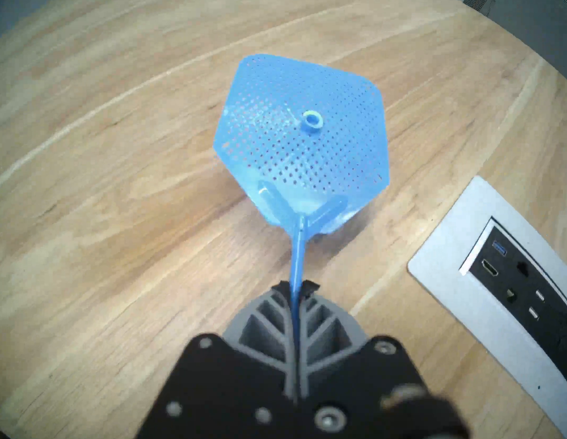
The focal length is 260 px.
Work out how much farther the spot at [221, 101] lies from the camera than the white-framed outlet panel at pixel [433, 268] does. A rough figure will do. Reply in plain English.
Depth-wise, the spot at [221, 101] exceeds the white-framed outlet panel at pixel [433, 268] by 5 cm.
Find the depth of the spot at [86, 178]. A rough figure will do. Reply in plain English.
The camera sees the spot at [86, 178] at a depth of 18 cm.
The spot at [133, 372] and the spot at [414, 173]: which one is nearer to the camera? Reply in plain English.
Of the spot at [133, 372] and the spot at [414, 173], nearest the camera position is the spot at [133, 372].
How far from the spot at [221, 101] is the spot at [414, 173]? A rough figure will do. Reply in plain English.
Straight-line distance, the spot at [414, 173] to the spot at [221, 101]: 17 cm.
